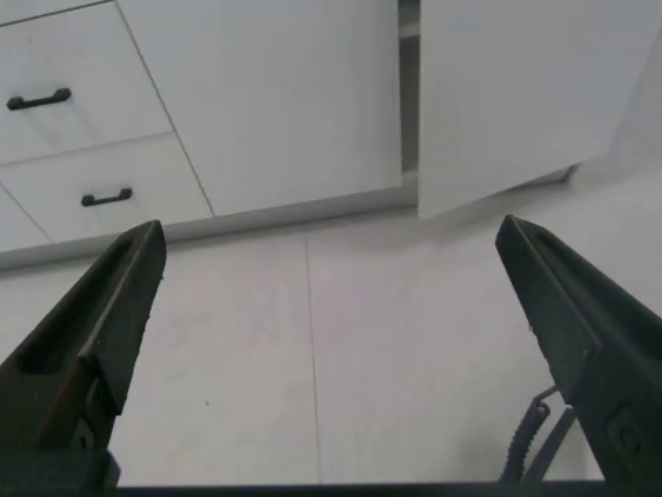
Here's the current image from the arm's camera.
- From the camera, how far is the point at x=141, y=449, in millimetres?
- About 724 millimetres
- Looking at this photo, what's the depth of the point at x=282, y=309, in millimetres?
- About 883 millimetres
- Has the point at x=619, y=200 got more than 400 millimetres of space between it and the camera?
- Yep
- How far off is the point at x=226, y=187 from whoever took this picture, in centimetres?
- About 87.2 centimetres
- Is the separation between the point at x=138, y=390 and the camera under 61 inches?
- Yep
